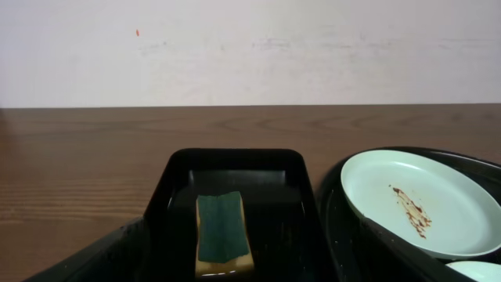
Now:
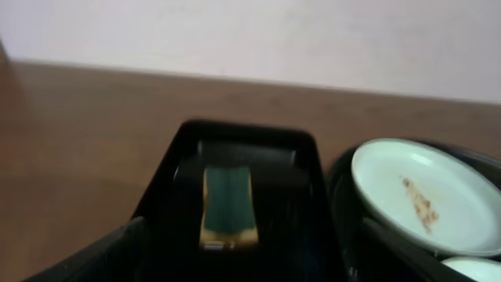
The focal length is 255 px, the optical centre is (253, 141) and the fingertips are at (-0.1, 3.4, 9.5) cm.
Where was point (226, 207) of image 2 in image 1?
[219, 234]
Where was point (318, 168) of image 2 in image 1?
[308, 184]
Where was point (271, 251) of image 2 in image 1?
[267, 275]
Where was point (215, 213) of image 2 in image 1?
[209, 241]
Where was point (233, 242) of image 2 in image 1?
[228, 271]
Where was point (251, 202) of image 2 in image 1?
[244, 226]
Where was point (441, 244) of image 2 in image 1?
[436, 249]
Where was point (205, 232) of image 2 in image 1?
[200, 262]
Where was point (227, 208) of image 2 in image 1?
[220, 235]
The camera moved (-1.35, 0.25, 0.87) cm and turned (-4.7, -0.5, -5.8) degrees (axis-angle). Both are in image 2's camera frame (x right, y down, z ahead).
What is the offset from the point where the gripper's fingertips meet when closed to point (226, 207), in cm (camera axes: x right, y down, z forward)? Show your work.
Match in image 1: (219, 234)
Lens distortion: small
With the camera's turn undone = (219, 234) rotated by (4.7, 0.5, 5.8) degrees = (214, 207)
Shift in x = 214 − 226 = -12 px
Pixels from centre = 214 − 253 = -39 px
Depth = (focal length × move right − pixels from centre × move ahead) ÷ shift = (255 × (-1.35) − (-39) × 0.87) ÷ (-12) = (-344.25 − (-33.93)) ÷ (-12) = -310.32 ÷ (-12) = 25.9 cm
Right of the camera = (x − centre x) × depth ÷ focal length = (226 − 253) × 25.9 ÷ 255 = -2.7 cm
Down from the camera = (y − centre y) × depth ÷ focal length = (207 − 141) × 25.9 ÷ 255 = 6.7 cm
From the fingertips = (right, down, depth) − fingertips = (-2.7, 6.7, 25.9) − (-0.1, 3.4, 9.5) = (-2.6, 3.3, 16.4) cm
Is that point where the fingertips would close? no
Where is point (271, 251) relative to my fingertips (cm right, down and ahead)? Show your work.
Match in image 1: (267, 275)
Lens distortion: small
With the camera's turn undone = (267, 275) rotated by (4.7, 0.5, 5.8) degrees = (257, 250)
Shift in x = 257 − 271 = -14 px
Pixels from centre = 257 − 253 = 4 px
Depth = (focal length × move right − pixels from centre × move ahead) ÷ shift = (255 × (-1.35) − 4 × 0.87) ÷ (-14) = (-344.25 − 3.48) ÷ (-14) = -347.73 ÷ (-14) = 24.8 cm
Right of the camera = (x − centre x) × depth ÷ focal length = (271 − 253) × 24.8 ÷ 255 = 1.8 cm
Down from the camera = (y − centre y) × depth ÷ focal length = (251 − 141) × 24.8 ÷ 255 = 10.7 cm
From the fingertips = (right, down, depth) − fingertips = (1.8, 10.7, 24.8) − (-0.1, 3.4, 9.5) = (1.9, 7.3, 15.3) cm
Is that point where the fingertips would close? no
